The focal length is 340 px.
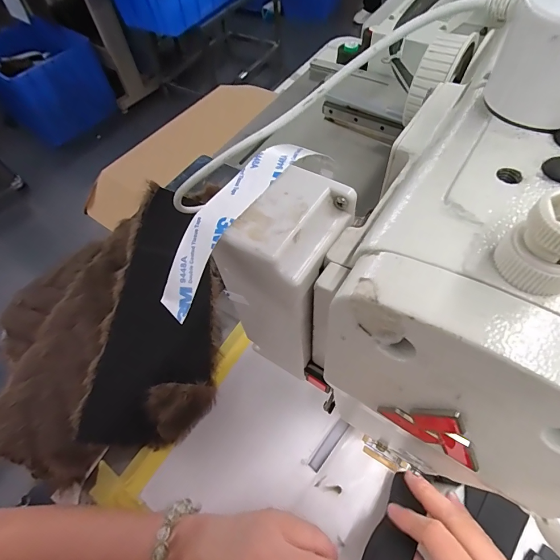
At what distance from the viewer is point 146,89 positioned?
7.382ft

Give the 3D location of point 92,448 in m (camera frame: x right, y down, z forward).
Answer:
(-0.169, 0.152, 0.311)

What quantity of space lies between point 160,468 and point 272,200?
287 millimetres

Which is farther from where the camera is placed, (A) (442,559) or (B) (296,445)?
(B) (296,445)

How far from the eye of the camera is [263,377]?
34.3 centimetres

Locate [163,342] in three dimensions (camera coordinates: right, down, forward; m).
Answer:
(-0.122, 0.065, 0.360)

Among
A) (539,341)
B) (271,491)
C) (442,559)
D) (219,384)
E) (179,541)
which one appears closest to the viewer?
(539,341)

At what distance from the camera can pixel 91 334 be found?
35.0 centimetres

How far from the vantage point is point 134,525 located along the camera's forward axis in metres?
0.247

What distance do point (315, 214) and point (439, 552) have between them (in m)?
0.223

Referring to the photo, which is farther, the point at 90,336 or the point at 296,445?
the point at 90,336

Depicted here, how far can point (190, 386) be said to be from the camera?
31.5cm

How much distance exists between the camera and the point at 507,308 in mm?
89

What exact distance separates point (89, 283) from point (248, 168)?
0.308m

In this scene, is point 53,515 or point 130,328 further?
point 130,328

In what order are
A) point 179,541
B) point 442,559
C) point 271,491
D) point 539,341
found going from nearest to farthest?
point 539,341
point 442,559
point 179,541
point 271,491

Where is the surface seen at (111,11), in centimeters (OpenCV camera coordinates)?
(-89.9, -143.7, 184.1)

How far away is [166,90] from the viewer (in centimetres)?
214.1

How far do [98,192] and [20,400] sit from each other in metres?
0.375

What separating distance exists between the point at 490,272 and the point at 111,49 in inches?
100.35

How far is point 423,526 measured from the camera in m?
0.224

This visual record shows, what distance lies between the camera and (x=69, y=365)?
1.123 feet

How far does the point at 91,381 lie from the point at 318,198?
0.991 ft
